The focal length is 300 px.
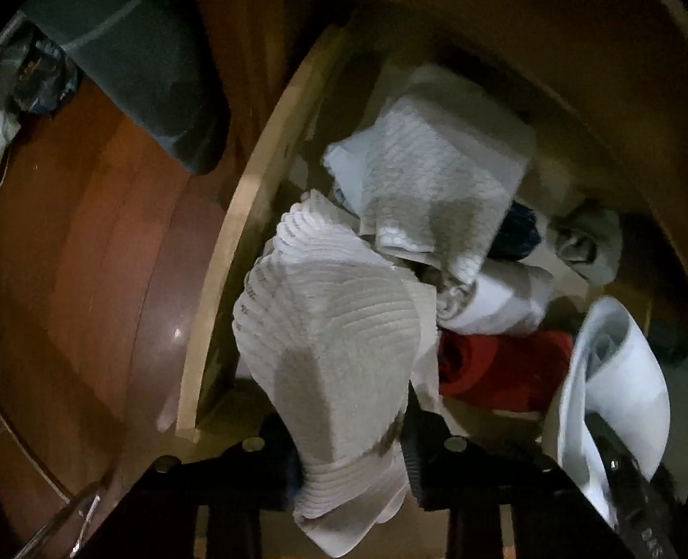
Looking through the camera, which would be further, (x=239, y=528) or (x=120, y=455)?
(x=120, y=455)

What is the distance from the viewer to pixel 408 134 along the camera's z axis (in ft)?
0.414

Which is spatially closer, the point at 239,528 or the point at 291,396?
the point at 239,528

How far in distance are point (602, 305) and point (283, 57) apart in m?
0.209

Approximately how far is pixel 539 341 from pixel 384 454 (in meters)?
0.153

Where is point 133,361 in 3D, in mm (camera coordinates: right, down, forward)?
(-358, 129, 398)

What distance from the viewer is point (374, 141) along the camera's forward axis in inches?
5.33

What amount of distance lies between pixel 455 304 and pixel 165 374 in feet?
1.513

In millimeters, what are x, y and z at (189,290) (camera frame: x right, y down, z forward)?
(-241, 13, 422)

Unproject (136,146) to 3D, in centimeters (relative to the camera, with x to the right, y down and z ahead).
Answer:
(-38.1, -25.4, 41.1)

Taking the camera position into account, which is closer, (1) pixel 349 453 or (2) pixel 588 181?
(1) pixel 349 453

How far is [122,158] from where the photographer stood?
406 millimetres

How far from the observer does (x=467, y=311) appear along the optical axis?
142mm

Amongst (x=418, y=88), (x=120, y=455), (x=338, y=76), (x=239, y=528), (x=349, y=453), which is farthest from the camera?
(x=120, y=455)

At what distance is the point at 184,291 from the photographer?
42.1 centimetres

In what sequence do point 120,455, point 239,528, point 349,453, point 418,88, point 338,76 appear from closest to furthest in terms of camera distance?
point 239,528 → point 349,453 → point 418,88 → point 338,76 → point 120,455

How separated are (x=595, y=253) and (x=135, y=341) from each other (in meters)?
0.621

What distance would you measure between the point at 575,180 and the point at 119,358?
68.4 cm

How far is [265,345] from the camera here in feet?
0.302

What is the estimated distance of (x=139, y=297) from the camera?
0.405 meters

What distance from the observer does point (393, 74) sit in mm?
198

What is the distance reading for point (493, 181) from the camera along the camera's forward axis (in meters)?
0.120

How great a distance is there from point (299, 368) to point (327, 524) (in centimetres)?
6.2
